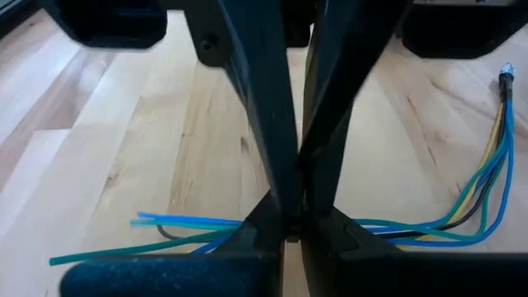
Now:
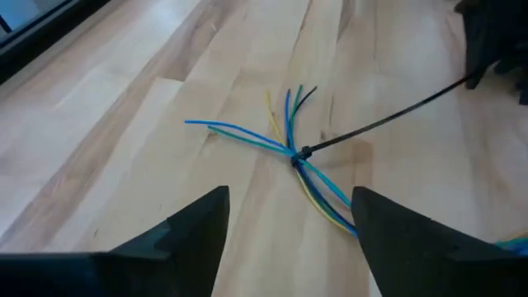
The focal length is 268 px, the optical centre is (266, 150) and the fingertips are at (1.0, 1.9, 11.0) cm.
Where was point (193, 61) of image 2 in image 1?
[80, 105]
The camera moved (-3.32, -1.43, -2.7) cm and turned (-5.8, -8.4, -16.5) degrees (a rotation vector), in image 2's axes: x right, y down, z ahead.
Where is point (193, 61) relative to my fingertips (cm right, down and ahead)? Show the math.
Match in image 1: (80, 105)
Lens distortion: small
Without the rotation = (80, 105) rotated by (5.8, 8.4, 16.5) degrees = (151, 38)
Disparity in x = 151 - 193 = -42 px
Pixels from centre = 151 - 266 = -115 px
Depth = (focal length * move right - pixels from centre * move ahead) / disparity = (268 * (-3.32) - (-115) * (-2.7)) / (-42) = (-889.76 - 310.5) / (-42) = -1200.26 / (-42) = 28.6 cm
Right of the camera = (x - centre x) * depth / focal length = (193 - 266) * 28.6 / 268 = -7.8 cm
Down from the camera = (y - centre y) * depth / focal length = (61 - 150) * 28.6 / 268 = -9.5 cm
Offset = (right, down, depth) - fingertips = (-7.8, -9.5, 28.6) - (1.0, 1.9, 11.0) = (-8.8, -11.4, 17.6) cm
Between the fingers? no
